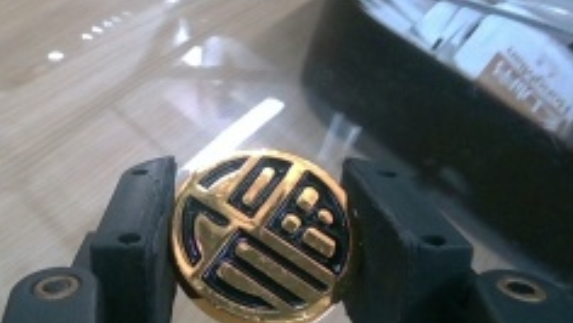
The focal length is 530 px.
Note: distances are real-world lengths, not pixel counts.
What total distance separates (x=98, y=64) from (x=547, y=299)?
0.748 feet

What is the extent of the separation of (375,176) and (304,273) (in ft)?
0.07

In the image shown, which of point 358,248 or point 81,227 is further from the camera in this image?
point 81,227

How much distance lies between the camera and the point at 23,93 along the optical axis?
0.757ft

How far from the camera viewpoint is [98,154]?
0.22 meters

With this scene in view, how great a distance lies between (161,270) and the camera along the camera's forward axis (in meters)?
0.08

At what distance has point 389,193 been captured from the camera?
0.307 ft

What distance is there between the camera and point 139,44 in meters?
0.26

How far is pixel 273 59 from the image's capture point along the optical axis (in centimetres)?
27.5

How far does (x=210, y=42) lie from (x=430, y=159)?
0.13m

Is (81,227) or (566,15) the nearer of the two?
(81,227)

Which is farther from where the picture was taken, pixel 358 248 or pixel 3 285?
pixel 3 285

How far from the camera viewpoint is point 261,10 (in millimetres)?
296

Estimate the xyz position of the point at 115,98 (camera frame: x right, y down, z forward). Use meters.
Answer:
(-0.080, -0.030, 0.240)

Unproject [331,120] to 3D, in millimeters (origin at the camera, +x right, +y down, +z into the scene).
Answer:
(20, -19, 257)

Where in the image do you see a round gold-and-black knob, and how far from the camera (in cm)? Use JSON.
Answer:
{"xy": [263, 239], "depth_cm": 9.4}

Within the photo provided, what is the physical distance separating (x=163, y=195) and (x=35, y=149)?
0.15 m

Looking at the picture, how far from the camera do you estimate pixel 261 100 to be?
25.7 cm
